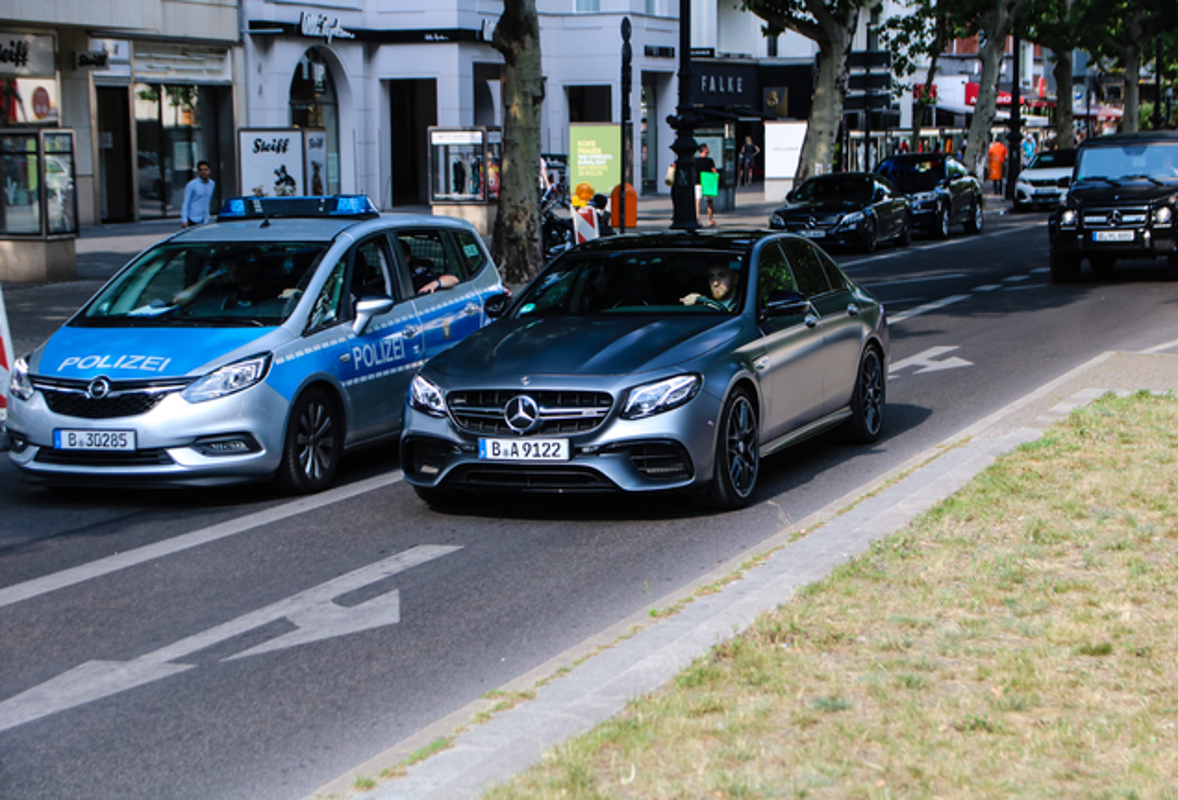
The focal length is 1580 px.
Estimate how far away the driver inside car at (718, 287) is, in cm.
894.5
